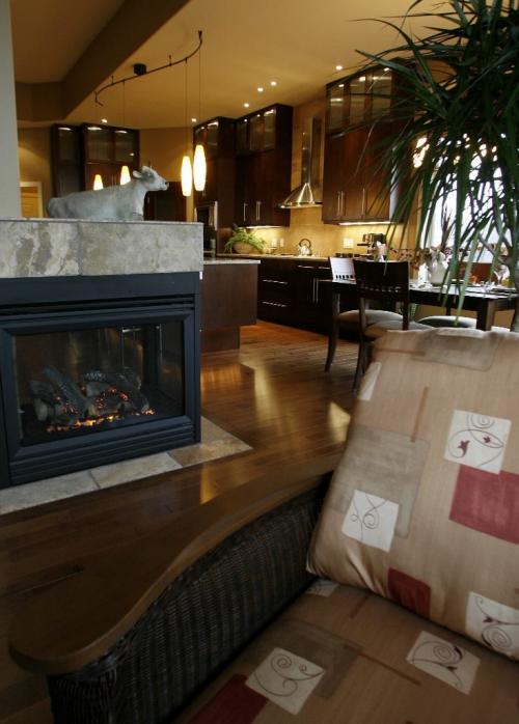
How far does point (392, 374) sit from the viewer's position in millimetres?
1063

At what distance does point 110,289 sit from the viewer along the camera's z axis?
229 cm

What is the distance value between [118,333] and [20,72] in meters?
7.64

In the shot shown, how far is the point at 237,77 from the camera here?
6230 mm

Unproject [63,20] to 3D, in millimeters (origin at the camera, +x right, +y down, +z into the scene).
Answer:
(-2373, -4148, 6168)

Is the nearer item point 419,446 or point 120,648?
point 120,648

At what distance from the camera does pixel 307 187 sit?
7.06 metres

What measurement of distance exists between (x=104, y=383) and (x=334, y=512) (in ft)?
6.00

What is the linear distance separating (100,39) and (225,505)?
742 cm

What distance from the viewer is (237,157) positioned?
8.37 metres

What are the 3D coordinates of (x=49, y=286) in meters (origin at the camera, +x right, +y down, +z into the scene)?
(-0.88, -0.31, 2.13)

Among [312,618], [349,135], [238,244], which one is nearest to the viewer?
[312,618]

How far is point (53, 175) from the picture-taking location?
9359mm

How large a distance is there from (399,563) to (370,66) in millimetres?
1078

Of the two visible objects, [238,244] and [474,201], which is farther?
[238,244]

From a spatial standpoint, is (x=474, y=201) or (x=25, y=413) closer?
(x=474, y=201)

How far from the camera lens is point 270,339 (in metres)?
5.96

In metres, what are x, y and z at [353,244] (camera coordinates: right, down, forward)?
(1.27, -1.59, 6.88)

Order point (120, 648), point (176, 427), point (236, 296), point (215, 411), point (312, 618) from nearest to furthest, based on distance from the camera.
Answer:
point (120, 648), point (312, 618), point (176, 427), point (215, 411), point (236, 296)

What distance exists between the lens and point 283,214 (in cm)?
786

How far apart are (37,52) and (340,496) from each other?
8.38 metres

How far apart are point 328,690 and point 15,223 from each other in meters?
1.95

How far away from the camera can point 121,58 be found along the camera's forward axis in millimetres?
5891
